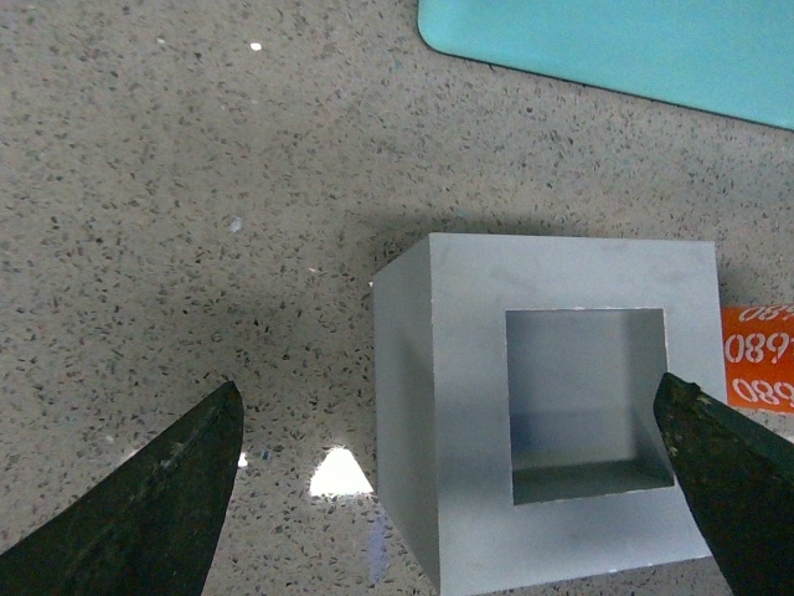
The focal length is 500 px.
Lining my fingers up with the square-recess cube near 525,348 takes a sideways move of 1.1 in right.
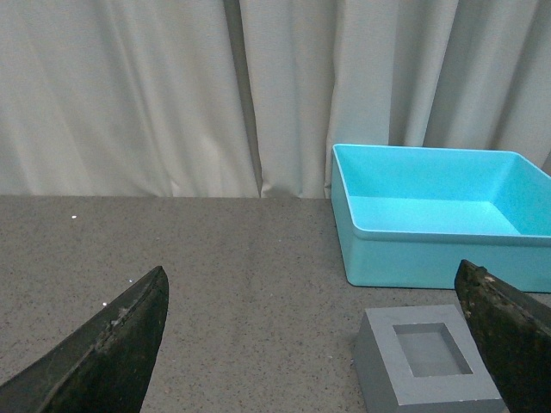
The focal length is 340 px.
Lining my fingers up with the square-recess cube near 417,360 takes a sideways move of 4.5 in right.
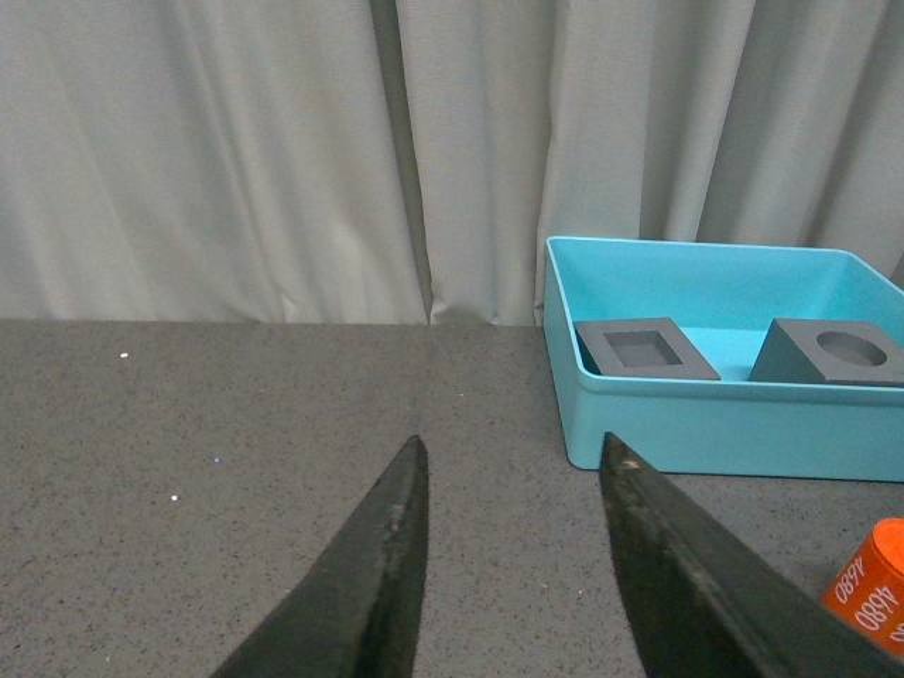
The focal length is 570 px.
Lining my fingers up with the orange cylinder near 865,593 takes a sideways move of 8.9 in right.
